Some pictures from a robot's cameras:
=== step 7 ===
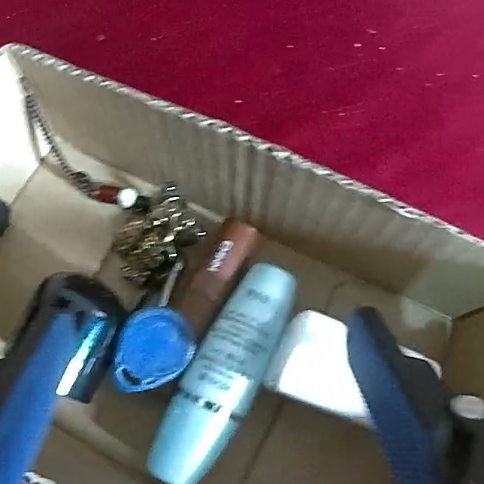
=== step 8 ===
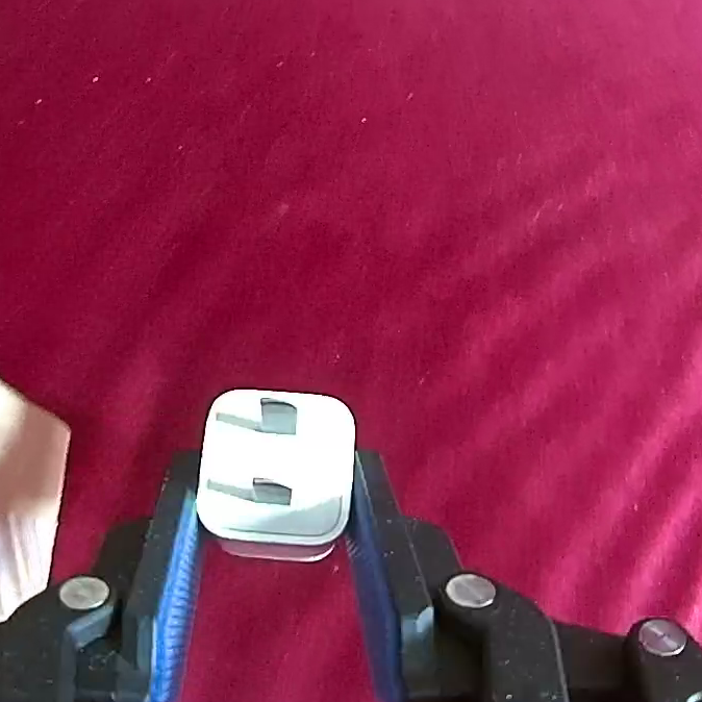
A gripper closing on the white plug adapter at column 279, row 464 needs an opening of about 1 inch.
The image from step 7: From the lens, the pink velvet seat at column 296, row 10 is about 10 inches away.
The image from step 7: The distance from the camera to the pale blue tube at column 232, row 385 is 6 inches.
